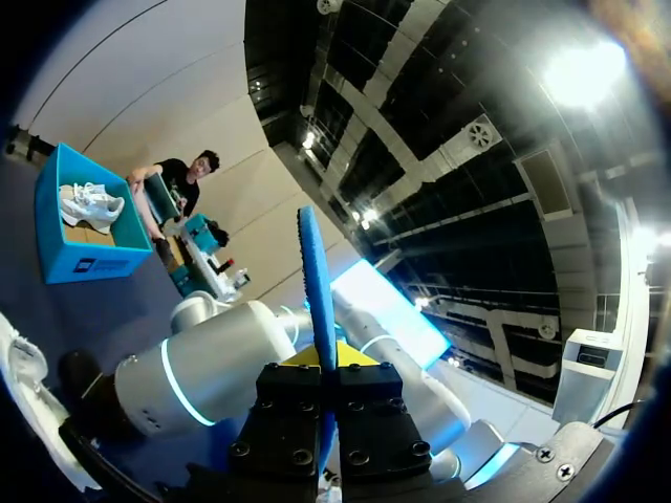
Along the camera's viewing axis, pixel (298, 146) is 22.3 ft out.
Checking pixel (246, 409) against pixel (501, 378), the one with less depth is pixel (246, 409).
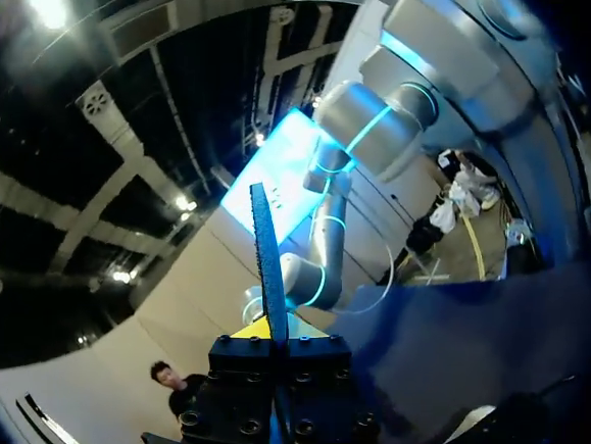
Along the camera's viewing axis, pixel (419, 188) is 8.0 ft out.
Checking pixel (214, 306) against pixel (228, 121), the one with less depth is pixel (214, 306).
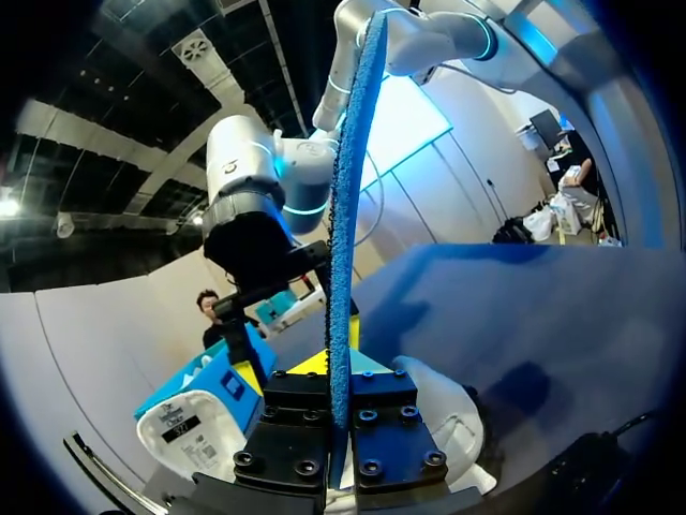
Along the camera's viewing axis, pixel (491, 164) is 6.1 ft out.
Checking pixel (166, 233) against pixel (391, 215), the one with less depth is pixel (391, 215).
